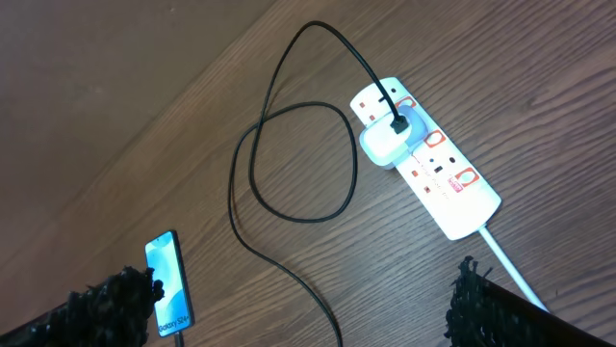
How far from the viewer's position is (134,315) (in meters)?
0.08

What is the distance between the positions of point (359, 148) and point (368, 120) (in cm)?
4.2

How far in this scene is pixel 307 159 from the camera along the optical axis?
17.53 inches

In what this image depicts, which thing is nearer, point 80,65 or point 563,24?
point 563,24

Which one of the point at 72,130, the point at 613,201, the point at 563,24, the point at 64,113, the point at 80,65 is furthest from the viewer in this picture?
the point at 72,130

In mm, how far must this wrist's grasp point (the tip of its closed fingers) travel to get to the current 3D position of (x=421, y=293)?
303

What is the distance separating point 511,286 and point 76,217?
0.81 m

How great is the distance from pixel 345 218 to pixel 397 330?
141mm

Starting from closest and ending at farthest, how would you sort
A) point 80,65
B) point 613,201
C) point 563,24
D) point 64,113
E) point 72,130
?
point 613,201, point 563,24, point 80,65, point 64,113, point 72,130

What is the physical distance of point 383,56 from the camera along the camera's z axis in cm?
42.0

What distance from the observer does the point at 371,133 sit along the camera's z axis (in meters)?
0.35

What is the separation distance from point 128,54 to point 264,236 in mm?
361

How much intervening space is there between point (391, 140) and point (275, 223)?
20.7 cm

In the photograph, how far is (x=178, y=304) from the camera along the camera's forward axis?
1.620 ft

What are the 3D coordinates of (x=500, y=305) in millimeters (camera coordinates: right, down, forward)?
(46, 31, 73)

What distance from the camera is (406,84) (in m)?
0.40

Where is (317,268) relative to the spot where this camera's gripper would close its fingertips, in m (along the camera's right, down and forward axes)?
(0.016, 0.091, 0.315)

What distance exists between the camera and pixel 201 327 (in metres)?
0.48

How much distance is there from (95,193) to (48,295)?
0.25 m

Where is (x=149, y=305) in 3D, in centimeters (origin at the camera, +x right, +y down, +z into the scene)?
(-4.6, 4.0, 9.3)

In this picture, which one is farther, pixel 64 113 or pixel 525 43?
pixel 64 113

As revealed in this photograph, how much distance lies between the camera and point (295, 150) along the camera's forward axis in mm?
457

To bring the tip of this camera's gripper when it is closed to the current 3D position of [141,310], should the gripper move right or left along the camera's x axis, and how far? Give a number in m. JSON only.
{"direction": "left", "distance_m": 0.046}

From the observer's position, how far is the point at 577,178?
0.996 feet

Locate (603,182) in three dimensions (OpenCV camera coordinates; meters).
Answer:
(0.283, 0.010, 0.294)

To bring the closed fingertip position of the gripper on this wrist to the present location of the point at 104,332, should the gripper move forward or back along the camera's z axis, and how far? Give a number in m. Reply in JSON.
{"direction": "back", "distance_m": 0.021}

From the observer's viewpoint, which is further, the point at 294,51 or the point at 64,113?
the point at 64,113
